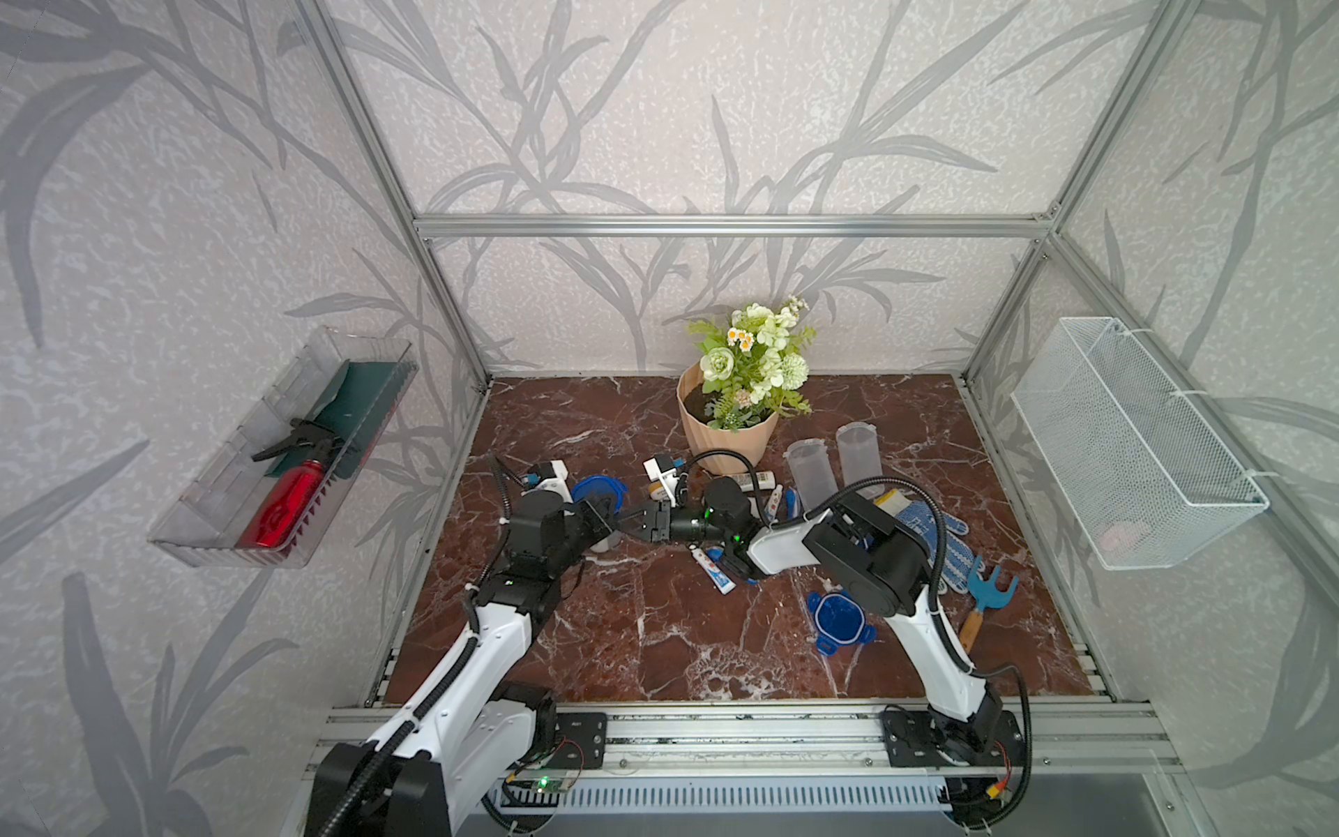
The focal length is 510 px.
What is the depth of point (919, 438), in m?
1.12
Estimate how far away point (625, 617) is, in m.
0.87
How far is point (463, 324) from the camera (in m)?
1.13
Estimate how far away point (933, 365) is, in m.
1.26
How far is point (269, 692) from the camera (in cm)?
67.6
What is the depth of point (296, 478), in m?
0.62
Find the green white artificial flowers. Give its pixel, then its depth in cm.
(752, 370), 85.9 cm
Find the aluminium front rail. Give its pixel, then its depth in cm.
(629, 743), 76.1 cm
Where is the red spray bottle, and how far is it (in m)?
(281, 517), 0.590 m
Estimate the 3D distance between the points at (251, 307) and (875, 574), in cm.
82.4
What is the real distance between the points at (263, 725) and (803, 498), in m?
0.86
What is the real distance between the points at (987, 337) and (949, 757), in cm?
85.1
